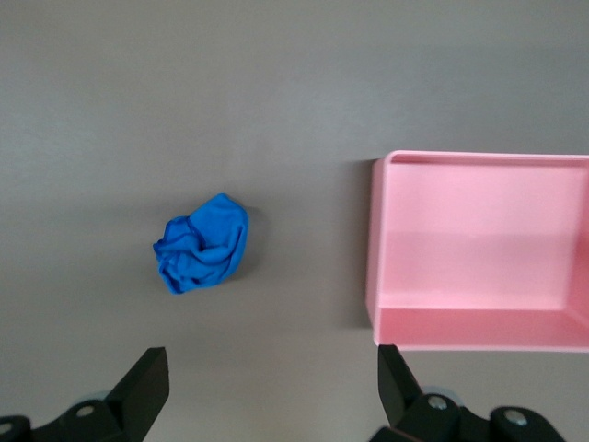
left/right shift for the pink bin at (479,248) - Right: 278 mm.
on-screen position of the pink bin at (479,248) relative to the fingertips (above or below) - Above.
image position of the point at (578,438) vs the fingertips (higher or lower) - Lower.
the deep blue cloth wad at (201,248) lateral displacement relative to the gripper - Left: 115 mm.
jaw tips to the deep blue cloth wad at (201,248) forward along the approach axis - 320 mm.
